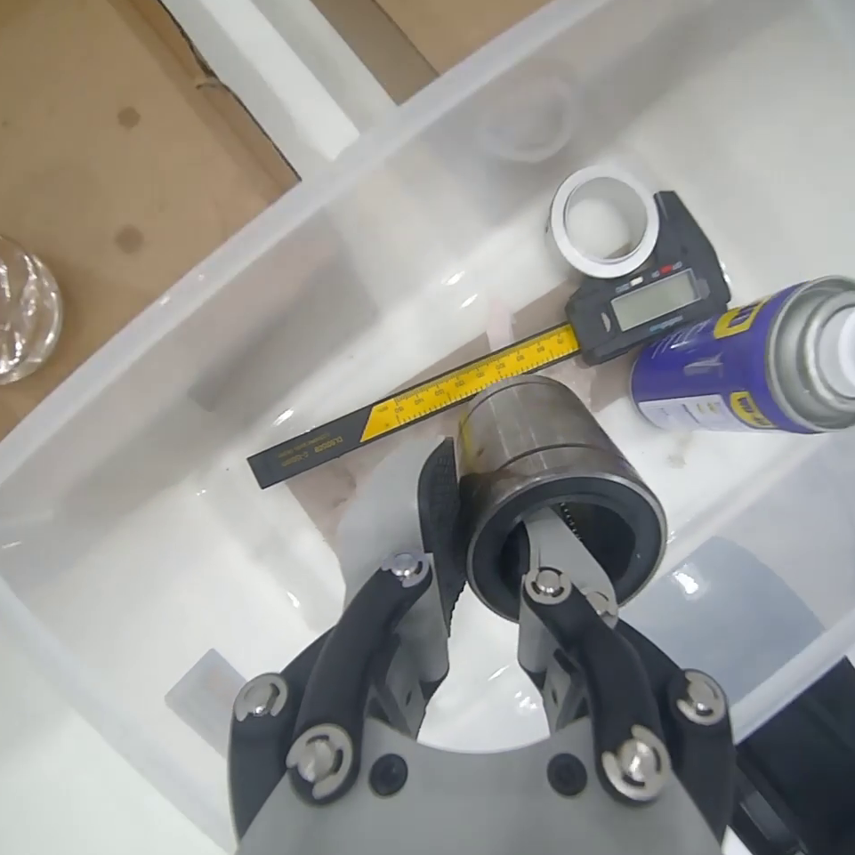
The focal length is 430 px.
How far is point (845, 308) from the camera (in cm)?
10.3
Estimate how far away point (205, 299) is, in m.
0.102
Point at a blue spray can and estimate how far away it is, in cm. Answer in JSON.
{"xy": [811, 358], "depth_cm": 10.7}
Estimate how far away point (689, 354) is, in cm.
15.3
